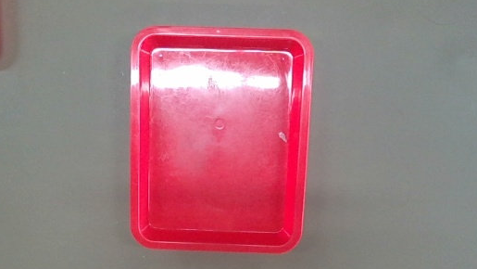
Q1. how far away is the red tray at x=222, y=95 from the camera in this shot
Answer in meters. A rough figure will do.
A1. Roughly 0.55m from the viewpoint.

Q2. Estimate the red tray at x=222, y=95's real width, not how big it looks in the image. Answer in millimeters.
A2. It measures about 261mm.

